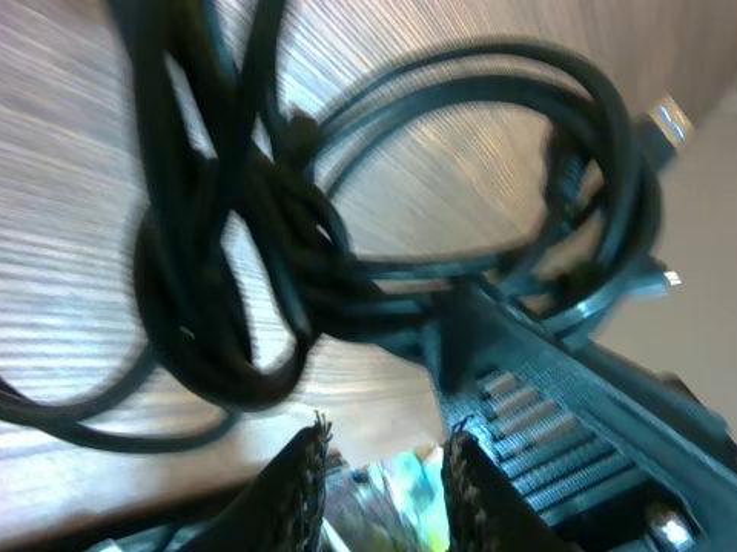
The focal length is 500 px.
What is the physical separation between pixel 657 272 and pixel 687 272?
0.755 meters

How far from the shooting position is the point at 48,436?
280 millimetres

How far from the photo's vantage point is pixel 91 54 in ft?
0.591

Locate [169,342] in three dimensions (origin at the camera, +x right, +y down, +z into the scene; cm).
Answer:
(-4.6, 1.6, 11.8)

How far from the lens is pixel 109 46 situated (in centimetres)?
18.2

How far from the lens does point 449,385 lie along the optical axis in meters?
0.110

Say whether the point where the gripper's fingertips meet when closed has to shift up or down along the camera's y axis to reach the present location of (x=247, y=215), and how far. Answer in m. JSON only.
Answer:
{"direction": "up", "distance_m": 0.048}

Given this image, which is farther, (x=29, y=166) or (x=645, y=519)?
(x=29, y=166)

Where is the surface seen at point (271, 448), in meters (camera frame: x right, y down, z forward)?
(-0.091, 0.163, 0.473)

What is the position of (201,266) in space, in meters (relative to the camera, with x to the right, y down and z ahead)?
(-0.038, -0.002, 0.117)

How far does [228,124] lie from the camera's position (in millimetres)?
118

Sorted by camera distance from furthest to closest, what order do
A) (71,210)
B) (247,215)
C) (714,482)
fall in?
(71,210), (247,215), (714,482)

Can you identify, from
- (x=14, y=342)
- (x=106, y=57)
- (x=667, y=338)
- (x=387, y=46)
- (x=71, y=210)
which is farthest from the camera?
(x=667, y=338)

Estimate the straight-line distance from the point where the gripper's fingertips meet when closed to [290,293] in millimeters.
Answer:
45

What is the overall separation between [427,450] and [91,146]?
32.43 inches

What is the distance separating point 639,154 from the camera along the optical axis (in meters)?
0.117

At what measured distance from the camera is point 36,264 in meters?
0.215

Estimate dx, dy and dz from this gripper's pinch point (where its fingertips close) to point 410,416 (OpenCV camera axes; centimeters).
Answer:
(5.7, 16.6, 61.2)

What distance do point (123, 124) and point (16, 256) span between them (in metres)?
0.069

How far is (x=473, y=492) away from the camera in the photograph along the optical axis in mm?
71

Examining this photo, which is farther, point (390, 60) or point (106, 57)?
point (390, 60)

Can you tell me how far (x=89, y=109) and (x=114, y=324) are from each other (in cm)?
11.5

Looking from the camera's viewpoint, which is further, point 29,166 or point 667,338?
point 667,338

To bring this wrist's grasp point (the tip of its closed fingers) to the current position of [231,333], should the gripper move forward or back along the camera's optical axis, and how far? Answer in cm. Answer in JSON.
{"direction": "forward", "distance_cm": 2.8}

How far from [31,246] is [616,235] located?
0.713 ft

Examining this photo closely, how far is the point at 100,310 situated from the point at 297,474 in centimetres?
21.5

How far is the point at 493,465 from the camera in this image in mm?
76
